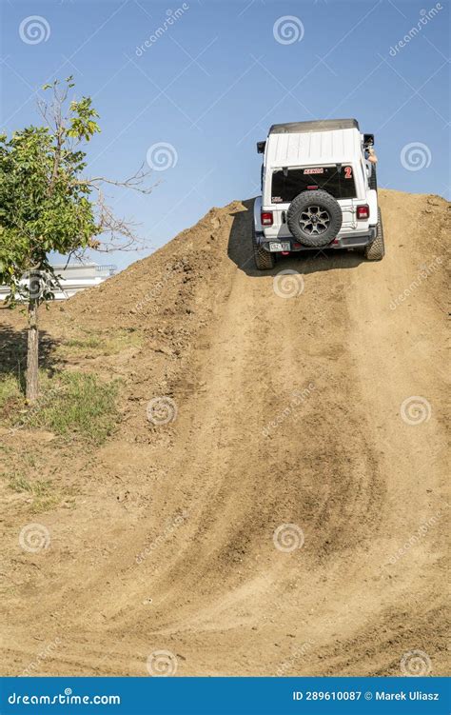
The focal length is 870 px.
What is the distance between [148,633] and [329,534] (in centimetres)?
273

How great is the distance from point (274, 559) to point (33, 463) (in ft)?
14.7

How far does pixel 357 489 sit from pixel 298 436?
5.37 feet

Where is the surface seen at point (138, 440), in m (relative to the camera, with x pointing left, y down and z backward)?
(1.38, 1.31, -13.70)

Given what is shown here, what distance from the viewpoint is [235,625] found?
917 cm

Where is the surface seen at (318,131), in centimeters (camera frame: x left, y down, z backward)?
(-193, -470, -1808)

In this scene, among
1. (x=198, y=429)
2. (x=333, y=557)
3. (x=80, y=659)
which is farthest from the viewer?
(x=198, y=429)

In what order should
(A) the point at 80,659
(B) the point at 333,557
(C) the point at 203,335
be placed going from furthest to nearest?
(C) the point at 203,335 > (B) the point at 333,557 > (A) the point at 80,659

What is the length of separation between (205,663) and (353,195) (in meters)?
11.1

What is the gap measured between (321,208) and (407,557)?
27.2 ft

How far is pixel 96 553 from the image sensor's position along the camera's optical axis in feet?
36.1

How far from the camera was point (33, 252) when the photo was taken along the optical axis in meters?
14.2

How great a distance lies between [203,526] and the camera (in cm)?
1135

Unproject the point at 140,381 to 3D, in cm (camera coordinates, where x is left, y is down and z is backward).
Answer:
(154, 43, -1571)

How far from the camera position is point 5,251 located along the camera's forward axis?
43.7 feet

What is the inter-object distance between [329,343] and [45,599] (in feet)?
24.6

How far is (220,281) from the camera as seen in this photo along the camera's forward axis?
18.7 metres

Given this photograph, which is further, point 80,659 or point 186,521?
point 186,521

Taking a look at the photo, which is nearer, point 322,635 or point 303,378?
point 322,635

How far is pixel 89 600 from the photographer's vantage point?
9.99 metres

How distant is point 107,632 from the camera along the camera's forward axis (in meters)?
9.26

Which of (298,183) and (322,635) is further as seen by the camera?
(298,183)

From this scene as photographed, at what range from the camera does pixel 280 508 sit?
11.4 m
